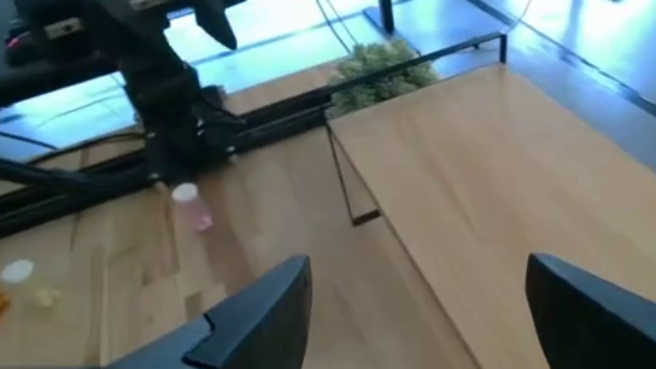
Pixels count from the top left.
Query: The spot at (605,209) — depth? Tell me briefly.
Result: 30.2 cm from the camera.
Query: Find out if the spot at (280,165) is farther than 92 cm from the camera
Answer yes or no.
Result: No
Query: Give me the range from the camera to the spot at (314,332). Answer in a sentence.
Result: It's 45.0 cm away.
Query: What's the depth of the spot at (303,179) in this frame? Answer in a sentence.
Result: The depth is 61.9 cm.
